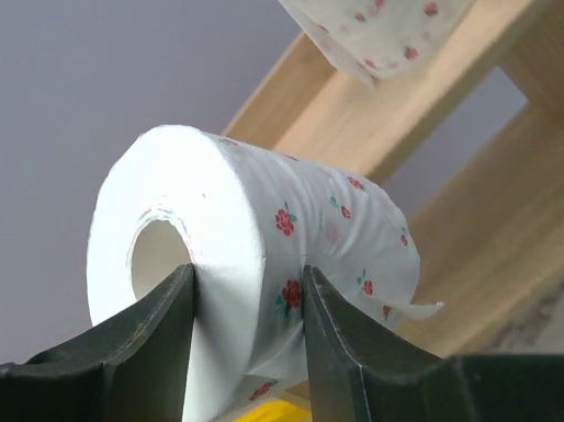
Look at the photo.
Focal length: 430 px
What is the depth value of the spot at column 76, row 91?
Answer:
About 52.4 cm
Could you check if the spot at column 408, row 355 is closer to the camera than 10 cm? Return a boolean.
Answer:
True
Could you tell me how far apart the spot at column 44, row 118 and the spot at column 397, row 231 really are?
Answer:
About 48.8 cm
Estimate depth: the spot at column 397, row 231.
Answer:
About 20.8 cm
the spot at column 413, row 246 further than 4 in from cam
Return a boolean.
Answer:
True
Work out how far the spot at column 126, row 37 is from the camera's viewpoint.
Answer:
About 52.1 cm
